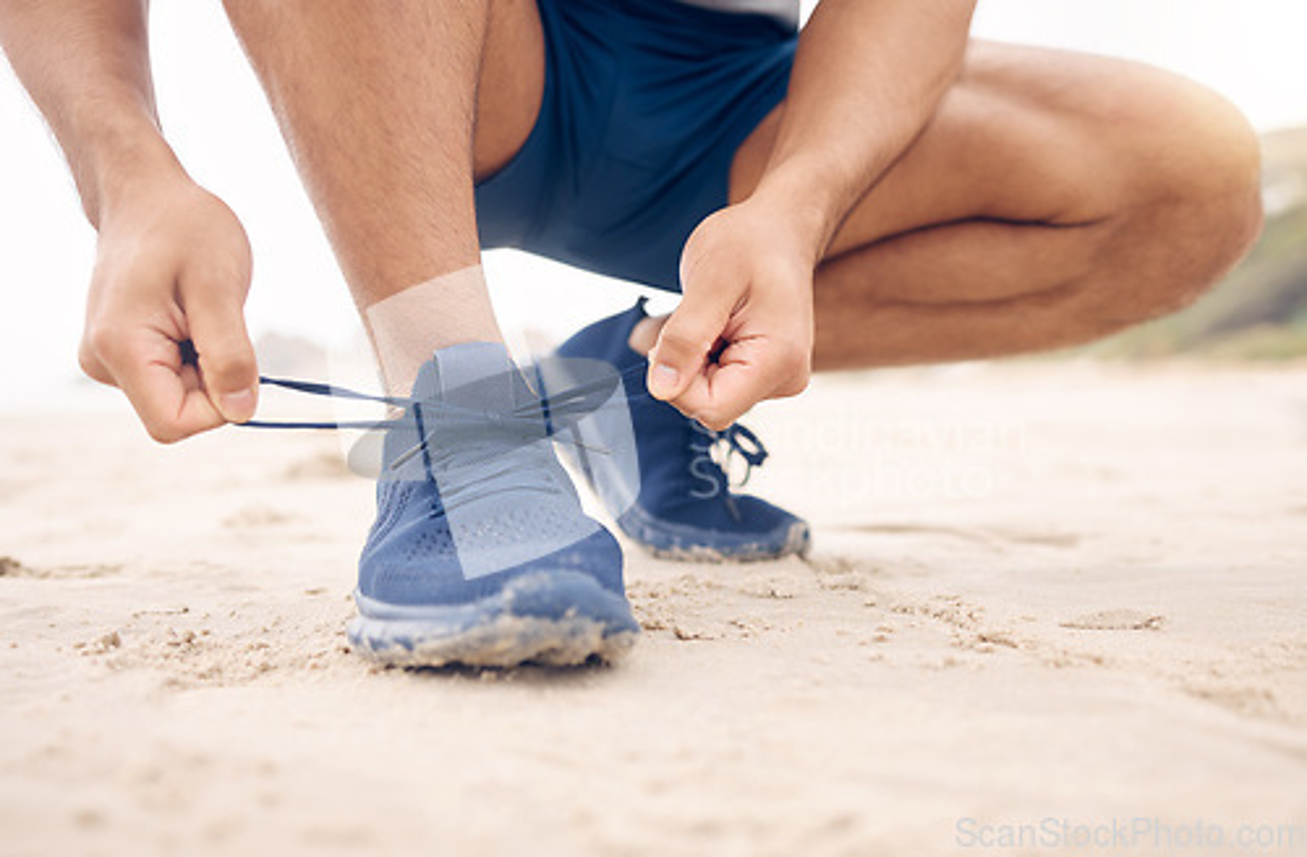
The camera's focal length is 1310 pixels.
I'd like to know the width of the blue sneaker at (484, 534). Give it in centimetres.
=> The real width of the blue sneaker at (484, 534) is roughly 8.9 centimetres.
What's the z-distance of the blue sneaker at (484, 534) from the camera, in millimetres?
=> The blue sneaker at (484, 534) is at a depth of 513 millimetres.
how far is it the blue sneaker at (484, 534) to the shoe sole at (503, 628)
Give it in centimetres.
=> The blue sneaker at (484, 534) and the shoe sole at (503, 628) are 5.2 centimetres apart.
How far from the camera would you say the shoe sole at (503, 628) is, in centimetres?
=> From where the picture was taken, the shoe sole at (503, 628) is about 47.2 centimetres away.
